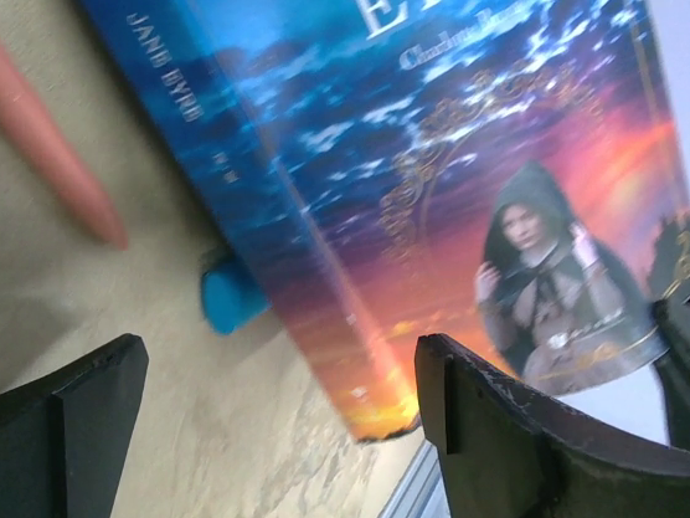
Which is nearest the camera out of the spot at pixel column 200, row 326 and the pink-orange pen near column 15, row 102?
The pink-orange pen near column 15, row 102.
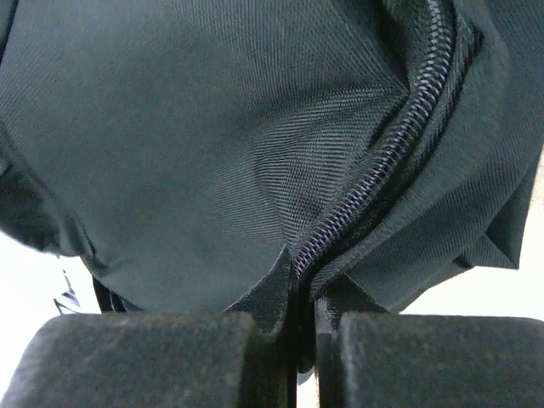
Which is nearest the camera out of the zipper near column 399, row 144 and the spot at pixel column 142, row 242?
The zipper near column 399, row 144.
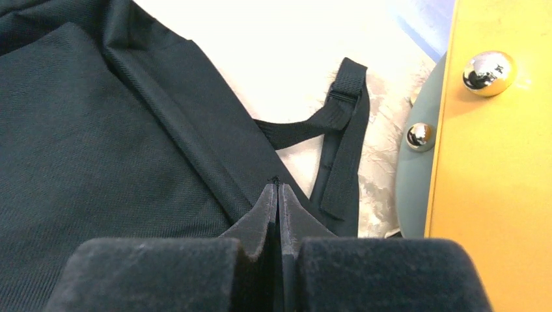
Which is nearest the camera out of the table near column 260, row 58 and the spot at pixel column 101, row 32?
The spot at pixel column 101, row 32.
